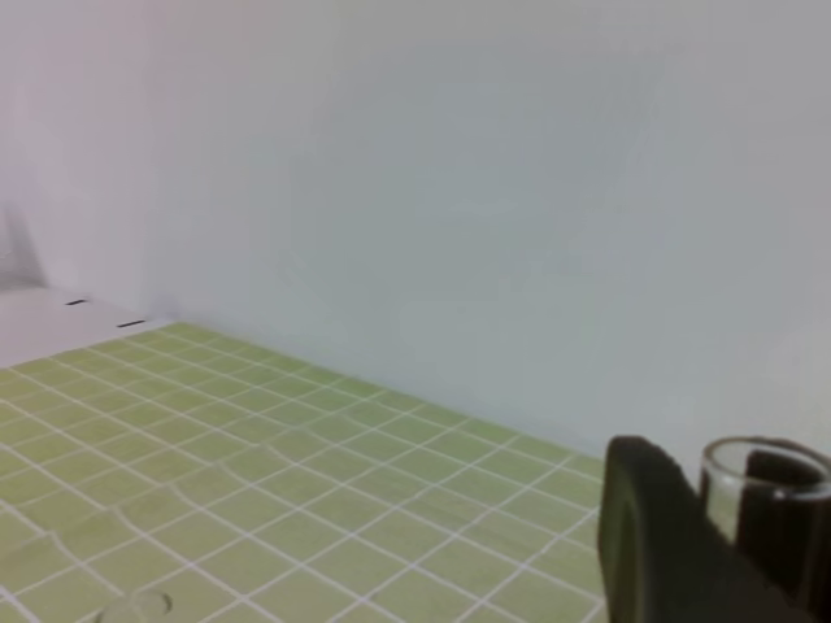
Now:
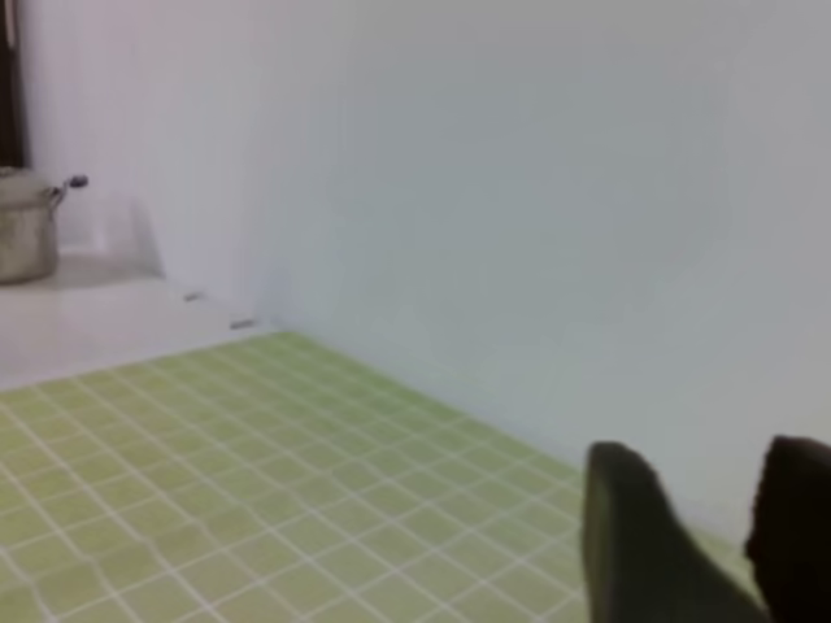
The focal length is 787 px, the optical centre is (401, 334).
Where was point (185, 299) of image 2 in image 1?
[68, 304]
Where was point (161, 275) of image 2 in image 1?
[44, 284]
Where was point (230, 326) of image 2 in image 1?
[116, 326]
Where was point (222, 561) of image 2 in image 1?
[78, 579]
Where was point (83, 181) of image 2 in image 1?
out of view
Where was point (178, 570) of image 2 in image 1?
[18, 596]
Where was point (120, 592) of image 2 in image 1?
out of view
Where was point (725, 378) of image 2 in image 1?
[671, 296]
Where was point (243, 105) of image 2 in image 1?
[108, 74]
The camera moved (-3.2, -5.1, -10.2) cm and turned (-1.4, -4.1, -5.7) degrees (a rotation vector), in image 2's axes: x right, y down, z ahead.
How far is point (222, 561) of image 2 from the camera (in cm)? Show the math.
Same point in image 1: (78, 579)
Lens distortion: small
Without the rotation = (78, 579) rotated by (1.4, 4.1, 5.7) degrees = (123, 522)
Disparity in x = 123 - 222 = -99 px
Pixels from centre = 123 - 401 = -278 px
Depth = (focal length * move right - pixels from centre * move ahead) / disparity = (787 * (-3.2) - (-278) * (-10.2)) / (-99) = (-2518.4 - 2835.6) / (-99) = -5354 / (-99) = 54.1 cm
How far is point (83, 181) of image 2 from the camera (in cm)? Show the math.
Same point in image 1: out of view, so can't triangulate
Estimated depth ~ 124.4 cm
